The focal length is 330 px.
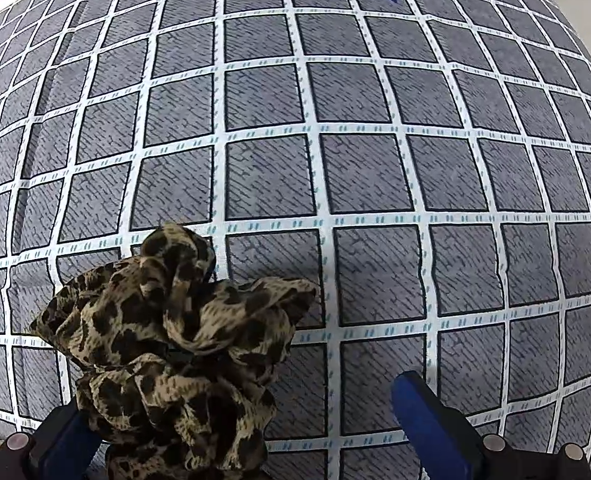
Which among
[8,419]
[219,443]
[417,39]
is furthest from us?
[417,39]

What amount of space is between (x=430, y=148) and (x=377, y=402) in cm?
11.2

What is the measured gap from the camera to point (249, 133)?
13.9 centimetres

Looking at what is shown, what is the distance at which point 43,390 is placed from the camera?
111 millimetres

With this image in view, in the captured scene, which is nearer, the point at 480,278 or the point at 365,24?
the point at 480,278

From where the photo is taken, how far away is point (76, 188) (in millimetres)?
133

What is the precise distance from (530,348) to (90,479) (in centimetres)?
21.8

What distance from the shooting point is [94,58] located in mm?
154

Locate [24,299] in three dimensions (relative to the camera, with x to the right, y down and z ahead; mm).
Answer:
(-134, 26, 120)

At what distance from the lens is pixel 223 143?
5.42 inches

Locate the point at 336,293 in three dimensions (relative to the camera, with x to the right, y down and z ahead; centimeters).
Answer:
(1.6, 2.0, 12.4)

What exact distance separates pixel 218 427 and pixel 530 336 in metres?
0.140

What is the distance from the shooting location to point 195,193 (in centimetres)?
13.2

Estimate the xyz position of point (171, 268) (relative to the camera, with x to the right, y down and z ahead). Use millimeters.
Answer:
(-33, 7, 83)

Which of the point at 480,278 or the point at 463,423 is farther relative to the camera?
the point at 480,278

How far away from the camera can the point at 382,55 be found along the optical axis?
0.498 ft

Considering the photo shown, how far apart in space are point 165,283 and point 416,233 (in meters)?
0.098

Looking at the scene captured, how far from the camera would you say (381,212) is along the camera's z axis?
13.1 centimetres

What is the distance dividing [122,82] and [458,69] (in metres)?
0.186

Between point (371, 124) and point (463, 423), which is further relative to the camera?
point (371, 124)

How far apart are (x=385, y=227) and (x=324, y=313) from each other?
4.3 centimetres

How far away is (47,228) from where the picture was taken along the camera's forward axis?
0.422ft

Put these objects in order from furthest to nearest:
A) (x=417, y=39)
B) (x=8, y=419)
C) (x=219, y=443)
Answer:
(x=417, y=39)
(x=8, y=419)
(x=219, y=443)
